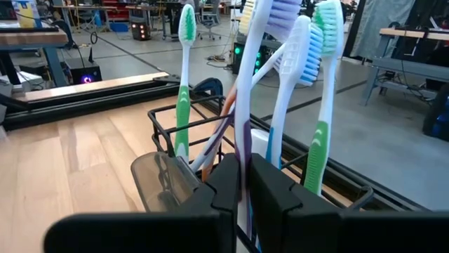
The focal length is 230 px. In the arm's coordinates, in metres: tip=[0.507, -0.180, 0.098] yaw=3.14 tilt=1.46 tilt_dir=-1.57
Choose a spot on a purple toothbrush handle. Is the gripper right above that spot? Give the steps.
Purple toothbrush handle: at (245, 140)
Going straight down, the gripper lands at: (245, 163)
Error right in the image: about -0.001 m
Error up in the image: about -0.004 m
Image right, in the arm's axes = (cos(yaw), sin(yaw)) = (cos(3.14), sin(3.14)) = (-1.000, 0.002)
Image up, in the arm's axes = (-sin(yaw), cos(yaw)) = (-0.002, -1.000)
Move = error right * image right + error up * image up = -0.001 * (-1.000, 0.002) + (-0.004) * (-0.002, -1.000) = (0.001, 0.004) m
New position = tip + move = (0.507, -0.180) + (0.001, 0.004) = (0.508, -0.176) m
Distance to move = sqrt(0.001^2 + 0.004^2) = 0.004 m
Lined up (within 0.02 m)? 0.004 < 0.02, so yes
